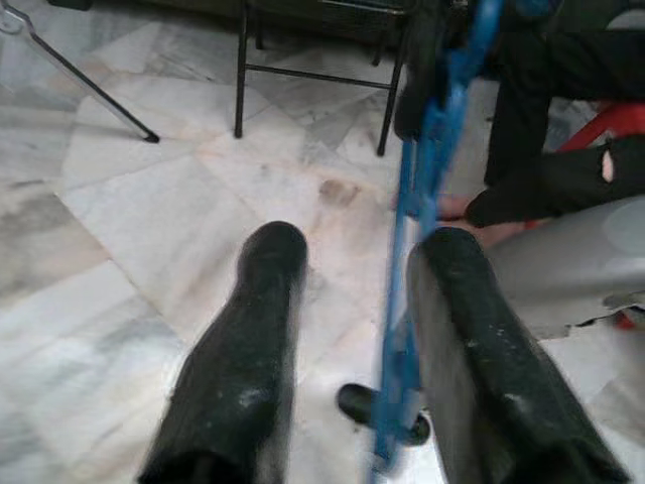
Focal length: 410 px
distance camera point [267, 166]
1086 mm.
i need the depth for point [616, 303]
301 mm.
Give me the direct distance from point [337, 142] to point [339, 395].
690 mm.
Let me know the depth of point [325, 406].
821 mm.
Find which of point [150, 161] and point [426, 39] lies farther from the camera.
Point [150, 161].
